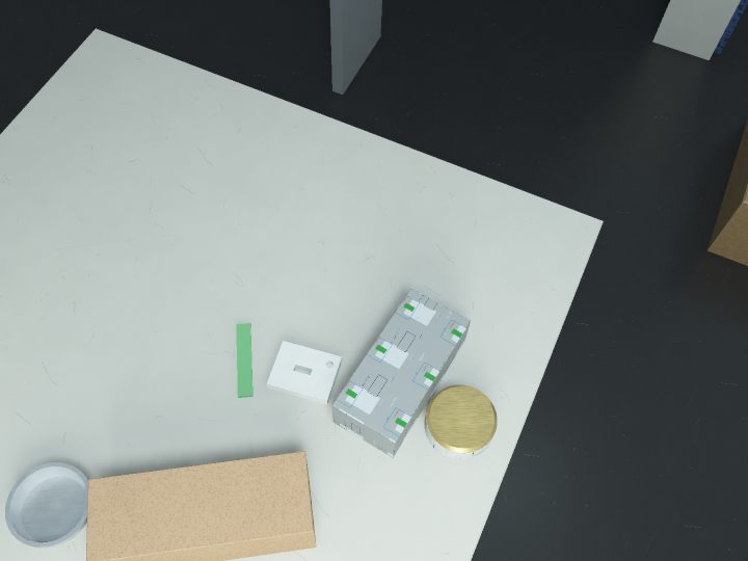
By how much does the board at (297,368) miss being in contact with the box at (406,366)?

1.8 centimetres

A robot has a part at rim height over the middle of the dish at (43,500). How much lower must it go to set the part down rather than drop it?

2.2 centimetres

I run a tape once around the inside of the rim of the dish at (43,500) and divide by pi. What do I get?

8.5 centimetres

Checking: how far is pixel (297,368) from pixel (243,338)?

8.2 centimetres

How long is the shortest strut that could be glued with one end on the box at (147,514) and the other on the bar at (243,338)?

10.3 centimetres

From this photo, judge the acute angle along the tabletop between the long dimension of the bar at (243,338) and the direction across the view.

84 deg

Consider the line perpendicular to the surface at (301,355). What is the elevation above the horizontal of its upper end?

90 deg

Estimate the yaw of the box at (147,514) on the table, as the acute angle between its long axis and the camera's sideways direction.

8 deg

